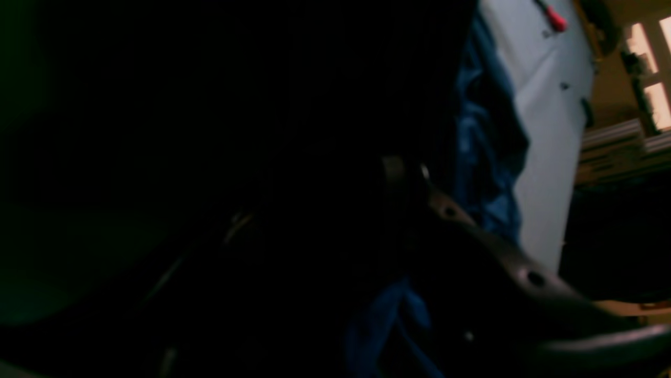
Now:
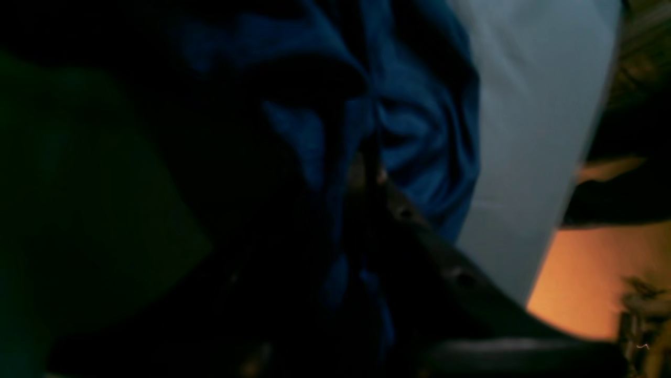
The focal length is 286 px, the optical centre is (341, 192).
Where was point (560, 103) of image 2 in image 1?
[553, 190]
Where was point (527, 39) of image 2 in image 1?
[534, 132]
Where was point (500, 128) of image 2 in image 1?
[522, 202]
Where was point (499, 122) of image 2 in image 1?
[521, 196]
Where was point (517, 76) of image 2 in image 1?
[530, 161]
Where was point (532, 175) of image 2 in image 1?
[541, 249]
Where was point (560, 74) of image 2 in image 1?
[552, 167]
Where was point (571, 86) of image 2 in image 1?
[558, 179]
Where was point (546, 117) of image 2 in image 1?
[546, 200]
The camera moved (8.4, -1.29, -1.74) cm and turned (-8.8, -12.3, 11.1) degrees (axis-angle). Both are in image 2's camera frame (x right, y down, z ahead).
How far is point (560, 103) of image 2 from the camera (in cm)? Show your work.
In image 1: (553, 190)
Lens distortion: small
Corrected for the turn = (553, 190) rotated by (8.8, 12.3, -11.1) degrees = (666, 82)
Disparity in x = 666 - 560 = 106 px
Pixels from centre = 666 - 341 = 325 px
Depth = (focal length * move right - pixels from centre * move ahead) / disparity = (286 * 8.4 - 325 * (-1.74)) / 106 = (2402.4 - (-565.5)) / 106 = 2967.9 / 106 = 28.0 cm
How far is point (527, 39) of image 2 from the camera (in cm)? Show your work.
In image 1: (534, 132)
Lens distortion: small
Corrected for the turn = (534, 132) rotated by (8.8, 12.3, -11.1) degrees = (632, 13)
Disparity in x = 632 - 527 = 105 px
Pixels from centre = 632 - 341 = 291 px
Depth = (focal length * move right - pixels from centre * move ahead) / disparity = (286 * 8.4 - 291 * (-1.74)) / 105 = (2402.4 - (-506.34)) / 105 = 2908.74 / 105 = 27.7 cm
